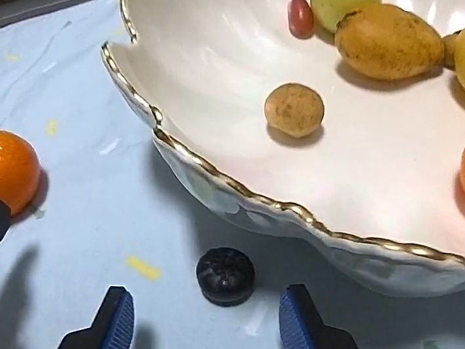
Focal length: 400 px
Return the name of the smaller real object: the small dark round fruit at pixel 223,274 or the long yellow-brown fruit at pixel 388,41.

The small dark round fruit.

Is the small brown fruit at pixel 292,110 narrow enough to fit in a gripper that opens to 40 mm?

Yes.

In image coordinates, is the small dark round fruit at pixel 223,274 located right or left of the red cherry tomato at pixel 298,16?

Left.

To get to the small brown fruit at pixel 292,110, must the long yellow-brown fruit at pixel 388,41 move right or left in the picture?

Left.

